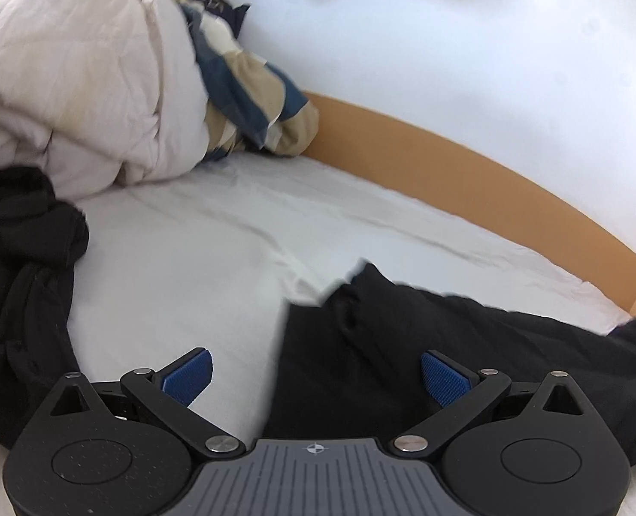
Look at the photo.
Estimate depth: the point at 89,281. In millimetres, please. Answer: 227 millimeters
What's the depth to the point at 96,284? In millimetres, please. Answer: 228 millimeters
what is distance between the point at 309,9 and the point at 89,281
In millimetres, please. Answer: 1106 millimeters
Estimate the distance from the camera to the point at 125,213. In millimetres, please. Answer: 356 millimeters
